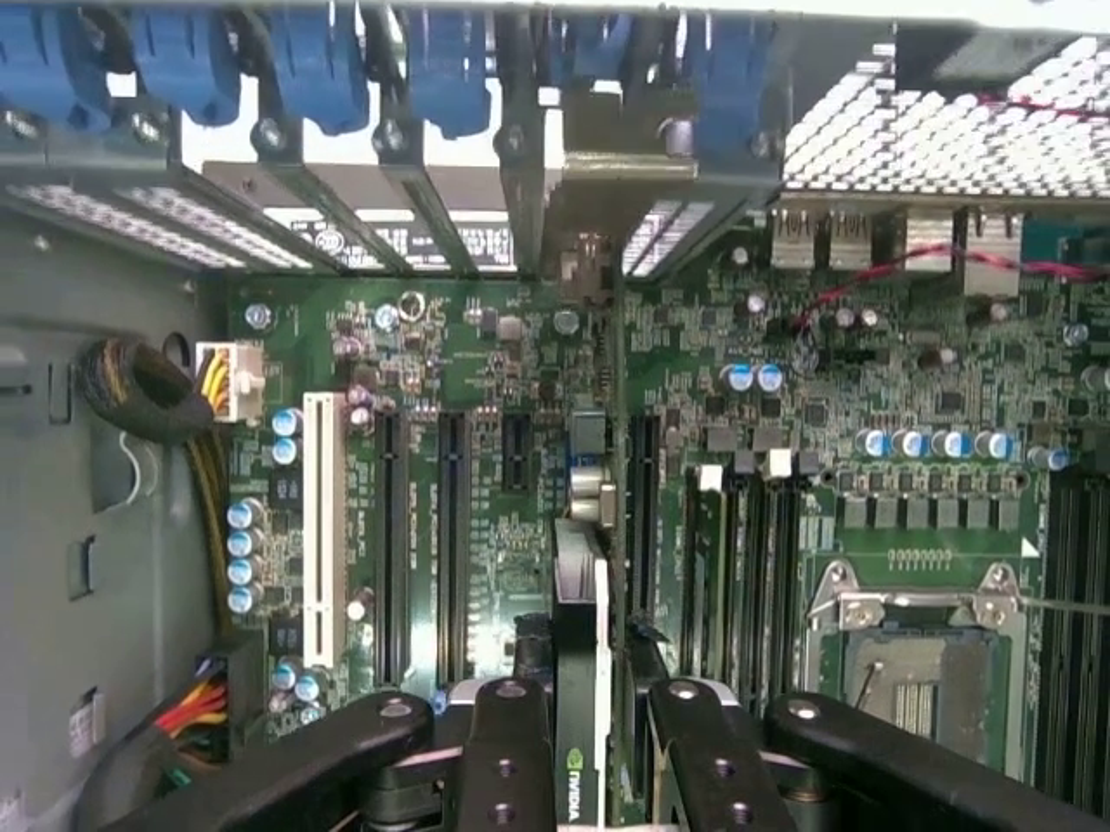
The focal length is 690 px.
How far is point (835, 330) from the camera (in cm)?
22.3
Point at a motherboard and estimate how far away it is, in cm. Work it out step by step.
Position in the image: (838, 463)
Endpoints: (232, 455), (1048, 504)
Span in pixels = sqrt((1048 - 232)**2 + (504 - 455)**2) = 817 px
Real span ~ 27.4 cm
Distance from the camera = focal length * real span / span in pixels = 690 * 27.4 / 817 = 23.1 cm
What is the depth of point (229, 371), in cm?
20.0
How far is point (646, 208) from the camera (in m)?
0.13
